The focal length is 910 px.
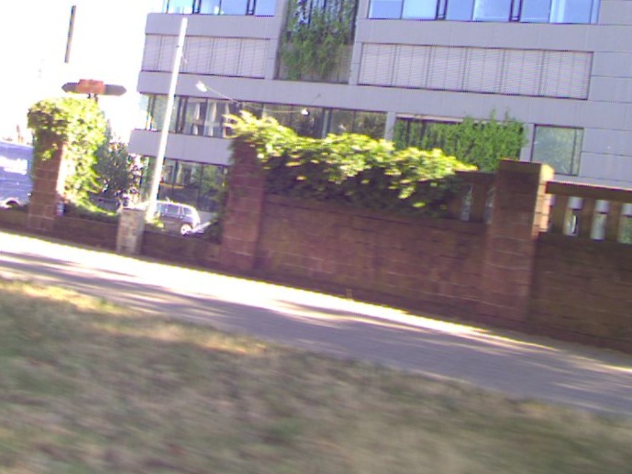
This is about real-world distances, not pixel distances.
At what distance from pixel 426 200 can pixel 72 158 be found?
7594mm

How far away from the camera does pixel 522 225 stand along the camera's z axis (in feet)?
47.6

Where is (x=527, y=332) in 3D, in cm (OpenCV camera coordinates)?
(316, 137, 1442)

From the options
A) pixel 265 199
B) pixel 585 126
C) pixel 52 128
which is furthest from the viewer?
pixel 585 126

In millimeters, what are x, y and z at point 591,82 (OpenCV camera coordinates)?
(13699, -7530, 47554)

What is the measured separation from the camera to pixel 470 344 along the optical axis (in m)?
12.2

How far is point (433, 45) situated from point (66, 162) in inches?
1403

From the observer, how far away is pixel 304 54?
5397 cm

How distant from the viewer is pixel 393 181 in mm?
15191

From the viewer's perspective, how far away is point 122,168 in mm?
72592

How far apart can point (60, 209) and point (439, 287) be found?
7.90 metres

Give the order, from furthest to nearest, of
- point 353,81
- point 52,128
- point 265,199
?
1. point 353,81
2. point 52,128
3. point 265,199

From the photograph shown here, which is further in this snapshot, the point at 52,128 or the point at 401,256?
the point at 52,128

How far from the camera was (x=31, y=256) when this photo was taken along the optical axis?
47.1 feet

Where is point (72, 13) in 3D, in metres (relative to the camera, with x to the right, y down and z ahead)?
(-5.12, -4.54, 18.41)

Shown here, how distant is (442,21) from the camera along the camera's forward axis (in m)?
50.6

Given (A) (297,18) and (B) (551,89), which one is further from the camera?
(A) (297,18)

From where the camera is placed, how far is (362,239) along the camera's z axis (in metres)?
15.6

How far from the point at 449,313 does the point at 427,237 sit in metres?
1.22

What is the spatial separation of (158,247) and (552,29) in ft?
119

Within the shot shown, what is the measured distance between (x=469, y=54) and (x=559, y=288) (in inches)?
1474

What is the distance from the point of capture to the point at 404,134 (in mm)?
51175

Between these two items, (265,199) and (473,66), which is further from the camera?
(473,66)
